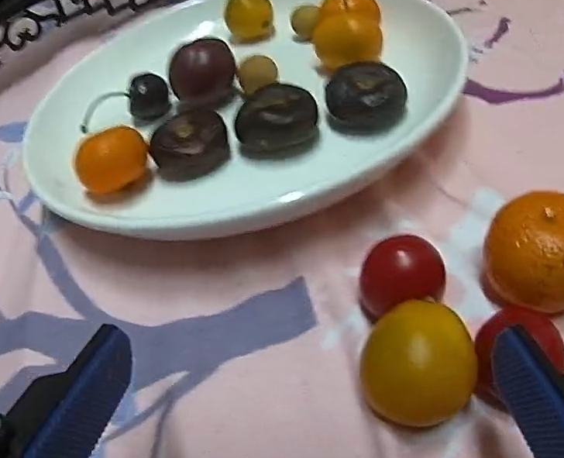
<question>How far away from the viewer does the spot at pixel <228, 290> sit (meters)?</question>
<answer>0.190 meters.</answer>
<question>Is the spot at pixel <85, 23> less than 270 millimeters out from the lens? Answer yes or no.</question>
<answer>No.</answer>
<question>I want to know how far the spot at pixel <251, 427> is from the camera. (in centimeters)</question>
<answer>15.0 centimeters.</answer>
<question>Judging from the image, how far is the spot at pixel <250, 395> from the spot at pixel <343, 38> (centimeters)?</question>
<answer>19.3 centimeters.</answer>
